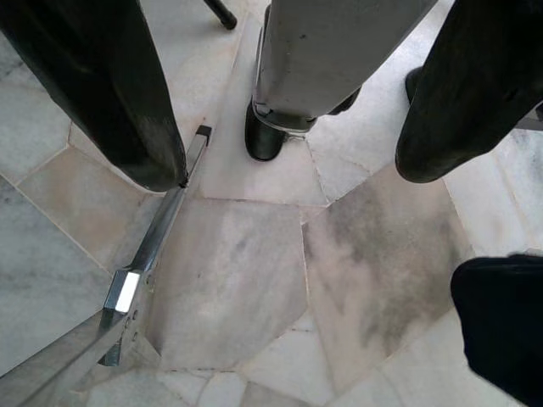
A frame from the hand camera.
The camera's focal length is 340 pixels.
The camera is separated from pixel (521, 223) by 675 millimeters.
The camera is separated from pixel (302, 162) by 610 millimeters.
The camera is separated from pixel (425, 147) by 89 millimeters.
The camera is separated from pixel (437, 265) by 648 millimeters.
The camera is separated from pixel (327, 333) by 615 millimeters.
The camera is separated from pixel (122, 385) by 570 millimeters.
